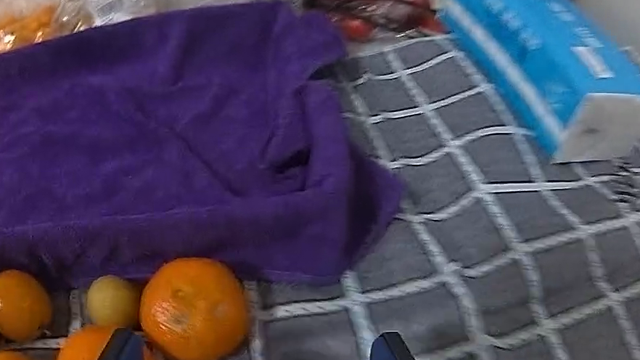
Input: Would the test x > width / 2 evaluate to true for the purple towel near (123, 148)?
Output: No
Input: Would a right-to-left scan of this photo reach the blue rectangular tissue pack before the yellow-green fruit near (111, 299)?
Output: Yes
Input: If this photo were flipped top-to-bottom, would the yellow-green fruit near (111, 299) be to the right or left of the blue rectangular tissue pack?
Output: Left
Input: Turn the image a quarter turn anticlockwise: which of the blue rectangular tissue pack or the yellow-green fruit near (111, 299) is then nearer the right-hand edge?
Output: The yellow-green fruit
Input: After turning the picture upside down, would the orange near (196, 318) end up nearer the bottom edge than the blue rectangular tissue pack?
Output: No
